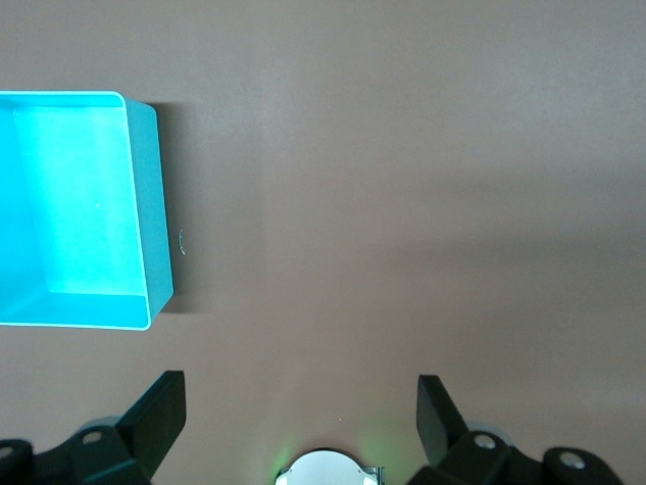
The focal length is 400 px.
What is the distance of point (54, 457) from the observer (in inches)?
4.13

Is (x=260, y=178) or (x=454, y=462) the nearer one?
(x=454, y=462)

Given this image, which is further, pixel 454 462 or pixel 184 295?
pixel 184 295

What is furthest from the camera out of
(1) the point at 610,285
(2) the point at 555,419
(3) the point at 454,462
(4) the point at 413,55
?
(2) the point at 555,419

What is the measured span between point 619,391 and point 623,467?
155 mm

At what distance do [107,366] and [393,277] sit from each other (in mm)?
528

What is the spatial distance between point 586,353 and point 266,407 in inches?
21.71

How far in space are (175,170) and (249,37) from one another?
8.78 inches

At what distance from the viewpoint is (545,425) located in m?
0.679

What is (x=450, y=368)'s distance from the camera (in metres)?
0.664

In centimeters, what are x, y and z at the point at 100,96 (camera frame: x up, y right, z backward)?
(18.7, -28.5, -50.7)

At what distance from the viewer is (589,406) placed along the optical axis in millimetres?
666

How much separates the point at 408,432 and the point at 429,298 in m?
0.257

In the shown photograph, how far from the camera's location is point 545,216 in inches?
23.39

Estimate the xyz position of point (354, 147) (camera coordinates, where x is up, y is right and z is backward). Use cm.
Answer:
(14.0, 4.7, -58.6)

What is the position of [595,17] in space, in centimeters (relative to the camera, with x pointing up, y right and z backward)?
(30.1, 36.6, -52.7)

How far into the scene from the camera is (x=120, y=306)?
625 millimetres

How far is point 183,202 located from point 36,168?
9.49 inches

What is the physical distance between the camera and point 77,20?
567 millimetres

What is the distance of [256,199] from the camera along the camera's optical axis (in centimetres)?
61.4

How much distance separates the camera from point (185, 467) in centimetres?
74.6

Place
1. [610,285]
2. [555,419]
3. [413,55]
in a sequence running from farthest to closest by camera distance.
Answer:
1. [555,419]
2. [610,285]
3. [413,55]

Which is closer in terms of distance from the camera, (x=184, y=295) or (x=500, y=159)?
(x=500, y=159)
